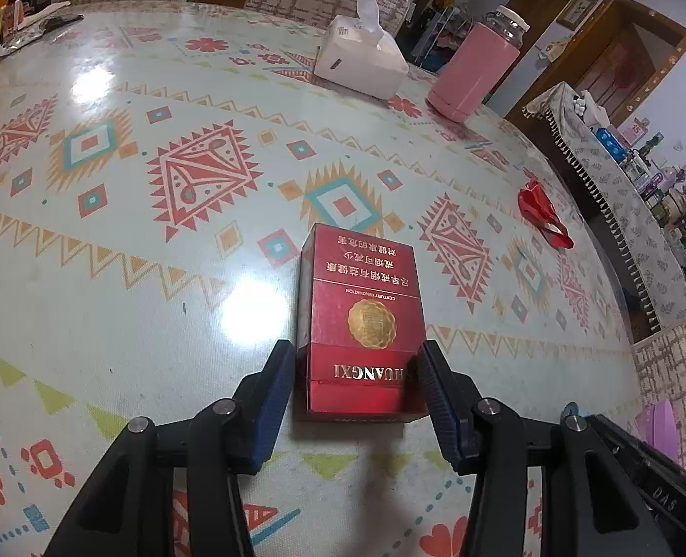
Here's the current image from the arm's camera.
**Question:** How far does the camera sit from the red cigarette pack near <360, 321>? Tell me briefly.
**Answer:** 11.9 cm.

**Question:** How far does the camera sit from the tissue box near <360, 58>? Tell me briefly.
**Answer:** 25.1 cm.

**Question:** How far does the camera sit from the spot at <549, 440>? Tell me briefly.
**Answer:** 6.1 cm.

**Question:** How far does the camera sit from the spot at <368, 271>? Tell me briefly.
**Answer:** 13.3 cm.

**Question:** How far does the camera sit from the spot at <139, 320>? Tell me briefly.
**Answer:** 10.9 cm.

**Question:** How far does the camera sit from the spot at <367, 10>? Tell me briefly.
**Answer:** 23.2 cm.

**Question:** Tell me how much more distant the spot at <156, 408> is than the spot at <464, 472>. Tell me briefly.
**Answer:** Roughly 3.3 cm.

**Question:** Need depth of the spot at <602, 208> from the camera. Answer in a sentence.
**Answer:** That's 89.6 cm.

